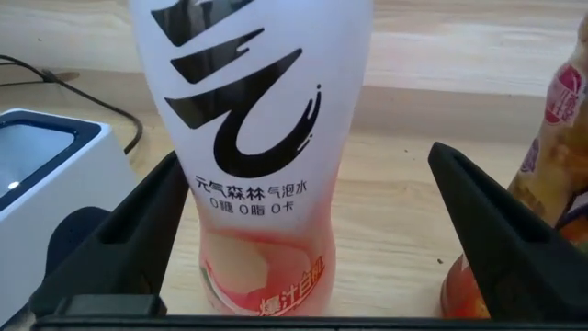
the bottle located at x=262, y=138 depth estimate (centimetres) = 6.5
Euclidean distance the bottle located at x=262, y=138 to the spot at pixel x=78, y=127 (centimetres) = 17.9
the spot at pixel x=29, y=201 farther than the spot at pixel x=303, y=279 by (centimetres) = 4.0
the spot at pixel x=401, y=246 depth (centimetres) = 19.5
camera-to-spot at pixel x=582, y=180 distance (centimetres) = 8.7
